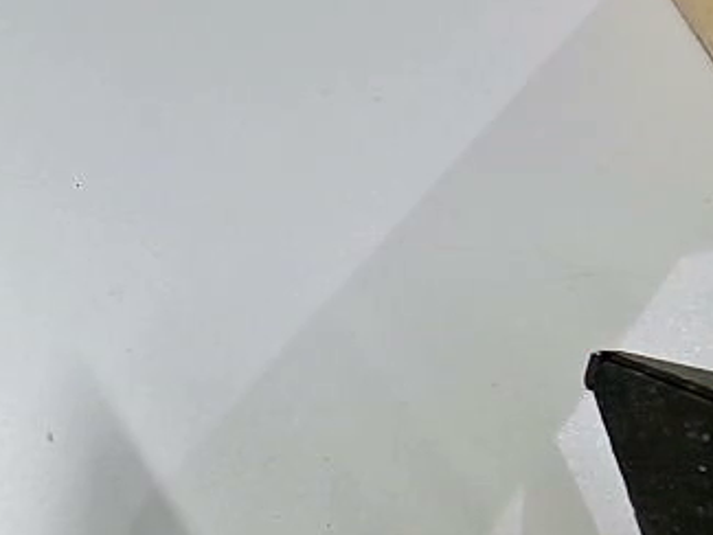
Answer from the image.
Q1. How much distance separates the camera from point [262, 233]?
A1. 4.9 inches

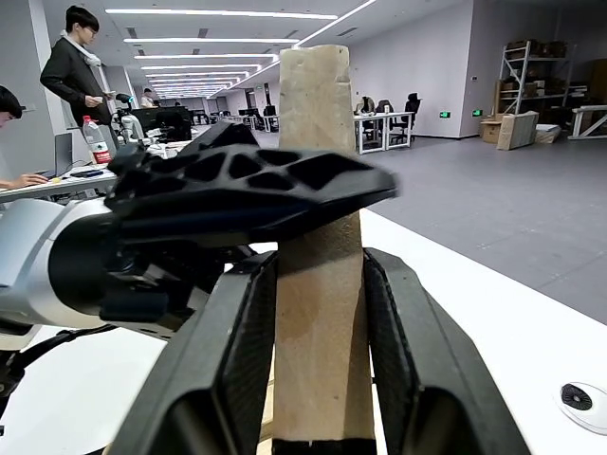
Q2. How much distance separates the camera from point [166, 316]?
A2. 4.2 inches

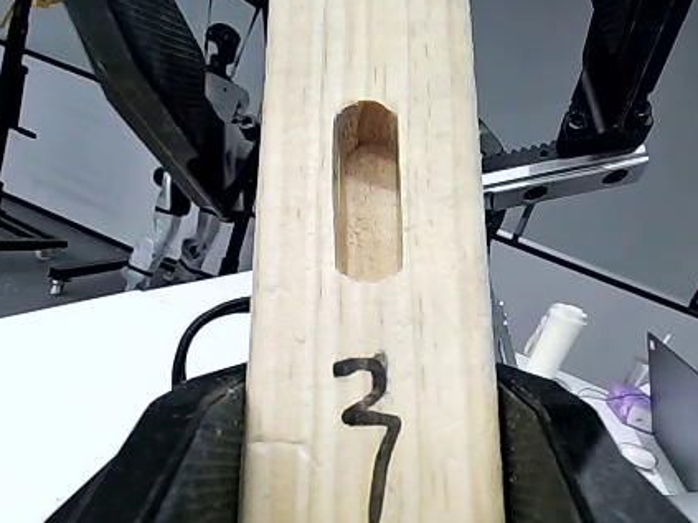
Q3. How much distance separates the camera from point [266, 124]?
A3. 3.8 inches

